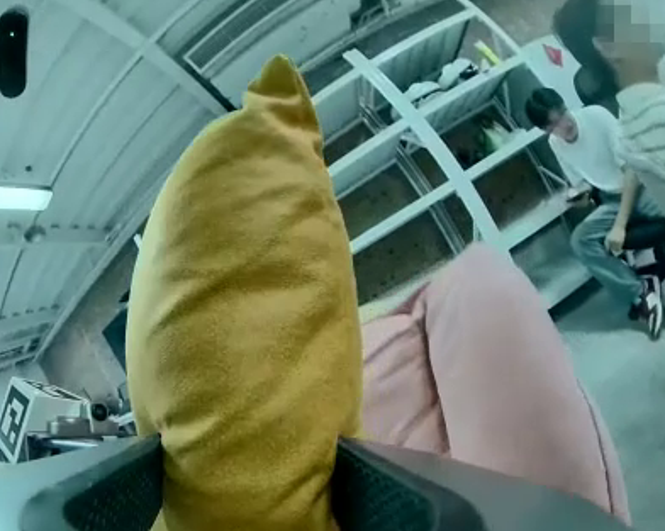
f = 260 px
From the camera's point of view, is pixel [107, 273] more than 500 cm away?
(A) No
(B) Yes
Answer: (A) No
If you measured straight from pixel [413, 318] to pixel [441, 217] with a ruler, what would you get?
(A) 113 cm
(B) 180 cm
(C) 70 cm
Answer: (B) 180 cm
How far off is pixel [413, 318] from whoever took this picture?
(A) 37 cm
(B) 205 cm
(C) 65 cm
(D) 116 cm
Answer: (A) 37 cm
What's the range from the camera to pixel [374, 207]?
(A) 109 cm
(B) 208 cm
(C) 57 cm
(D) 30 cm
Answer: (B) 208 cm
